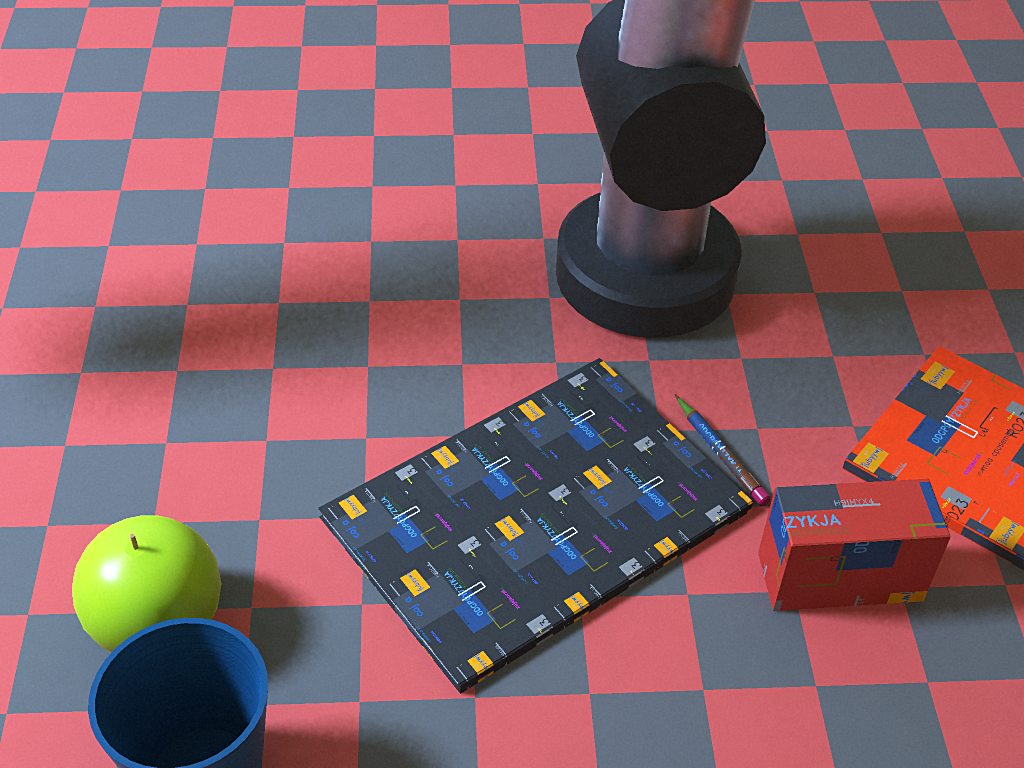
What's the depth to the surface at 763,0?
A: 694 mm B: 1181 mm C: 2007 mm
B

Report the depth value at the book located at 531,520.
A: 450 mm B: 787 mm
B

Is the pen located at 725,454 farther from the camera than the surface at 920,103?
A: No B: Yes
A

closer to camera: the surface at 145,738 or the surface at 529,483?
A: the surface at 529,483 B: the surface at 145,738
B

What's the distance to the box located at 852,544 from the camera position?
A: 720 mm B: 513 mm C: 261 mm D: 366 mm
A

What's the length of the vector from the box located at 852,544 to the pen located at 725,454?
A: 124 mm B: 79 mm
A

